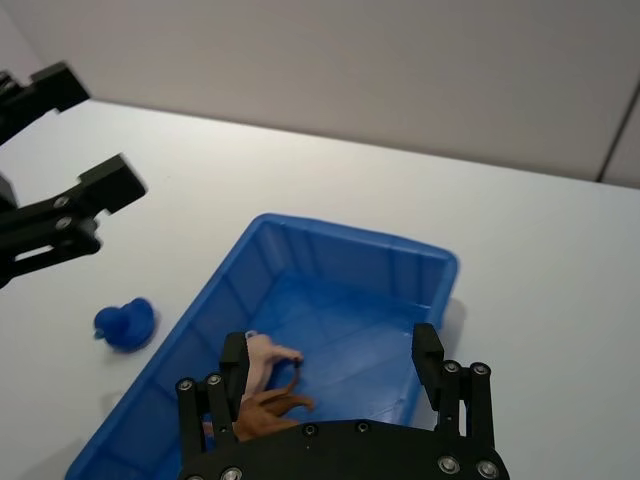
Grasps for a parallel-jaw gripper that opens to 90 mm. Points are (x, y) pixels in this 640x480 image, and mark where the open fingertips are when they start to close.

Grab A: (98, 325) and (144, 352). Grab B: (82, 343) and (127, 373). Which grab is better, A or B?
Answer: A

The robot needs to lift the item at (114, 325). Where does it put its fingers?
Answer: [[97, 365], [160, 289]]

